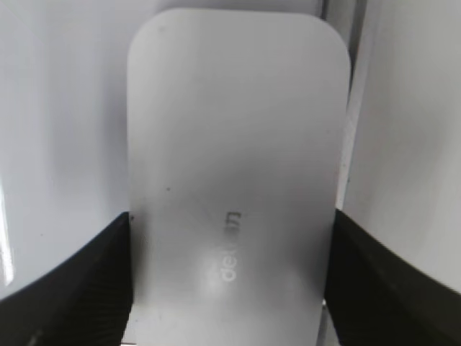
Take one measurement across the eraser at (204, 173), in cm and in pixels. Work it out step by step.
Real size ≈ 5.8 cm
Edge pixels: (130, 173), (337, 173)
Apparent size = 337 − 130 = 207 px
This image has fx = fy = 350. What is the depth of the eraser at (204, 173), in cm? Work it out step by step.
Depth = focal length × real size ÷ apparent size = 350 × 5.8 ÷ 207 = 9.8 cm
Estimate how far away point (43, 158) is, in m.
0.140
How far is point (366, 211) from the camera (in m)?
0.147
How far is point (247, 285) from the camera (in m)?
0.105
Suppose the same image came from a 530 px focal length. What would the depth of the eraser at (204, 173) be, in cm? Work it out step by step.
Depth = focal length × real size ÷ apparent size = 530 × 5.8 ÷ 207 = 14.9 cm
